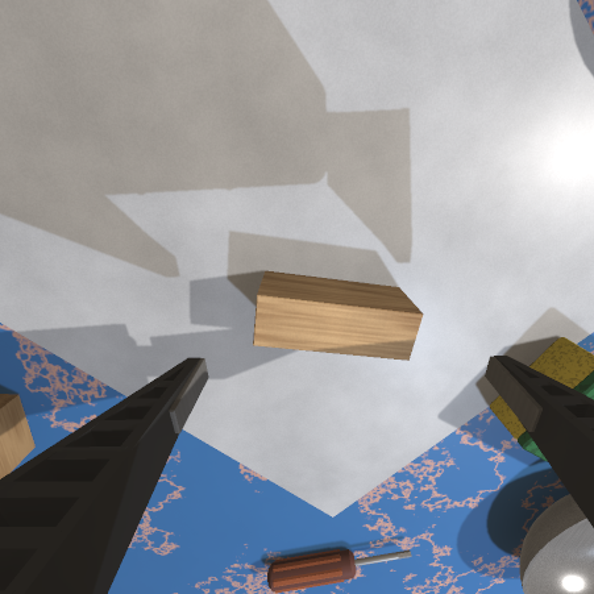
The block at pixel (335, 316) appears at a camera distance of 12 cm.
The depth of the bowl at pixel (572, 565) is 23 cm.
Of the screwdriver at pixel (320, 569) and pixel (398, 88), the one sitting further away is the screwdriver at pixel (320, 569).
Pixel (378, 7) lies at roughly 11 cm from the camera.
Taking depth into account, the screwdriver at pixel (320, 569) and the block at pixel (335, 316) are 22 cm apart.
